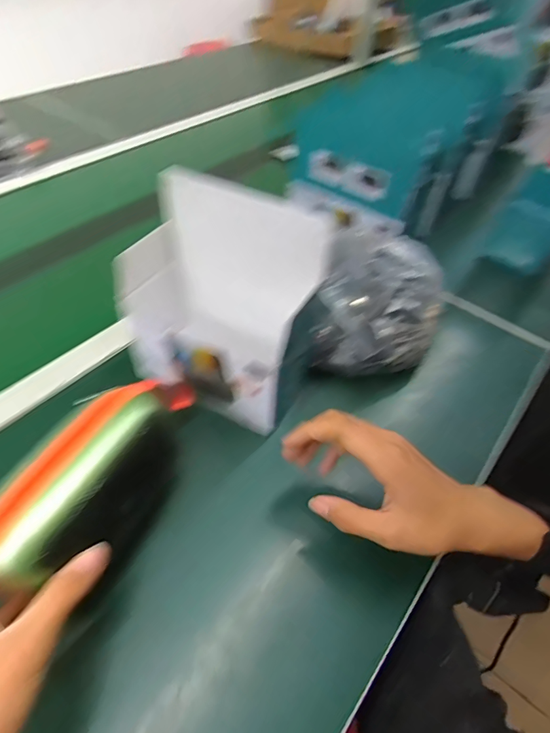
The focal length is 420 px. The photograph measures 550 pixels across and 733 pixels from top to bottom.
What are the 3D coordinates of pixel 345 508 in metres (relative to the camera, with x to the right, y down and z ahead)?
(0.053, 0.106, 0.314)

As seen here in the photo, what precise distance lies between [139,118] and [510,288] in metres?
1.826

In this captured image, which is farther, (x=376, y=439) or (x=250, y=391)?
(x=250, y=391)

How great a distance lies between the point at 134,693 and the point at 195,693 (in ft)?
0.431

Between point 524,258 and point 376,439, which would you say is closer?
point 376,439

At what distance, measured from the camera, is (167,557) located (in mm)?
432

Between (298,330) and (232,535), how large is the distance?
0.749 feet

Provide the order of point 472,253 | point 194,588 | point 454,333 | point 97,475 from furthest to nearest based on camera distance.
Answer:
point 472,253
point 454,333
point 194,588
point 97,475

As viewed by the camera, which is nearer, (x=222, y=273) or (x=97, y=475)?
(x=97, y=475)

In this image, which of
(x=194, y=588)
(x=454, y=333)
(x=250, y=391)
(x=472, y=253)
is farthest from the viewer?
(x=472, y=253)

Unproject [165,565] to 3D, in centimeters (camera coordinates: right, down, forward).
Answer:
(-11.2, 20.3, 43.0)

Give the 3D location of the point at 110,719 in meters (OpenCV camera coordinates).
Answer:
(-0.143, 0.308, 0.366)

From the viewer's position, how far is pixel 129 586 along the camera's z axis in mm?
413

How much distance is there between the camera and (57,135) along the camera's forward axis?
3.798ft

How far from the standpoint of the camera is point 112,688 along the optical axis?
14.83 inches

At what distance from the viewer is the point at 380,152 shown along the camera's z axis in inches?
38.49

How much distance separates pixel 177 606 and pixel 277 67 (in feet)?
5.641

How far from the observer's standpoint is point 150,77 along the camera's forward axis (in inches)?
69.40

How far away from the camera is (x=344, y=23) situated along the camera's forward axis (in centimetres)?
146.2

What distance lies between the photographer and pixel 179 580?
43.0cm

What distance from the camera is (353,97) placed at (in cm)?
105.2

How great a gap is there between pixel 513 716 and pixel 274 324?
1.105 meters

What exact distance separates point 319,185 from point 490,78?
270 millimetres
